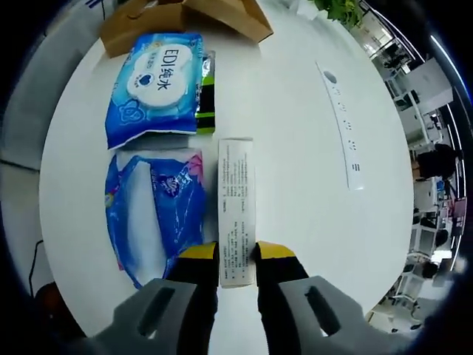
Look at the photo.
the slim white printed carton near (236, 200) est. width - 2.7 centimeters
nearer to lens (the crumpled blue soft pack near (159, 214) / the long white strip near (344, 126)) - The crumpled blue soft pack
the slim white printed carton near (236, 200) depth estimate - 11.4 centimeters
